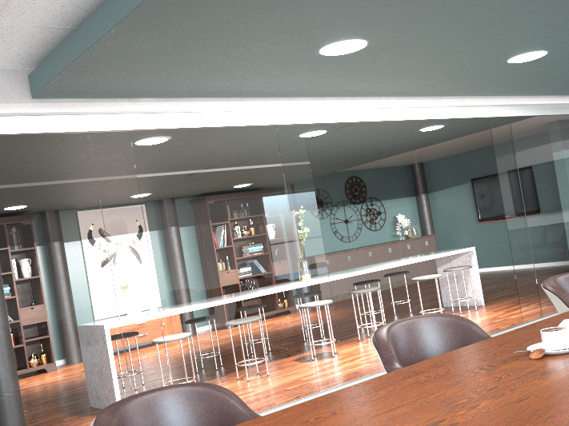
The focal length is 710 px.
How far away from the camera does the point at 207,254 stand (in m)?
4.27

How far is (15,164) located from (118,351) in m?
1.12

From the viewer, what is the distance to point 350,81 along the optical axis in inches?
176

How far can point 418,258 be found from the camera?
7.73m

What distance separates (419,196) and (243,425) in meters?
12.4

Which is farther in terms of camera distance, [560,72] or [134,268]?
[560,72]

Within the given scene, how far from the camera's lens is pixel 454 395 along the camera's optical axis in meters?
1.52

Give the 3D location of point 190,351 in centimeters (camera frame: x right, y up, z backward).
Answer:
(-55, -81, -412)

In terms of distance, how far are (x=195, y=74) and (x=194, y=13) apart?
93 centimetres

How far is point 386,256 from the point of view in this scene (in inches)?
495

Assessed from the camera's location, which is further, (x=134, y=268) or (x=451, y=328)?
(x=134, y=268)

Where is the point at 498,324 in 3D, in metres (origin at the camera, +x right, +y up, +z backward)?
(2.06, -1.07, -6.72)

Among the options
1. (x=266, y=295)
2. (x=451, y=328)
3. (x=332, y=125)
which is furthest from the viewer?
(x=332, y=125)

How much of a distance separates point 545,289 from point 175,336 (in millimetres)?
2106

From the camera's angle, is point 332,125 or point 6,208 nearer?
point 6,208

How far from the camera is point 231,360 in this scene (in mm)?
4272

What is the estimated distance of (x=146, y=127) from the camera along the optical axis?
4130mm

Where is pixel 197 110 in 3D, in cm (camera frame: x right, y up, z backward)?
(-52, 61, -429)

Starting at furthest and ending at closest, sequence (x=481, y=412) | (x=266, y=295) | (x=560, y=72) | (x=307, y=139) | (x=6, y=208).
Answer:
(x=307, y=139), (x=560, y=72), (x=266, y=295), (x=6, y=208), (x=481, y=412)

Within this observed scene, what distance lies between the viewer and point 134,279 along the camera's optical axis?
13.1 ft

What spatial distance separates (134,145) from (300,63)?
106 cm

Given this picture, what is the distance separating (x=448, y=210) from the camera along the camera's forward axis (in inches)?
527

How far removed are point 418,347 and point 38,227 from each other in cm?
219
